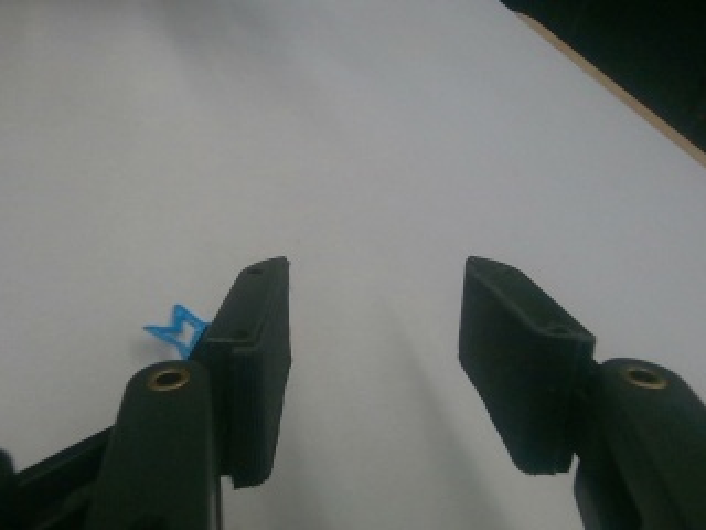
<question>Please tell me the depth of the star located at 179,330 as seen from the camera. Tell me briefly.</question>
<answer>Close to 0.146 m.</answer>
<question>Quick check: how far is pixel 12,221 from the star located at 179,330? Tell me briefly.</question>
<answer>Straight line: 0.069 m.</answer>
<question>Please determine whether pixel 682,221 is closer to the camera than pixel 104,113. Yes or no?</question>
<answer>no</answer>
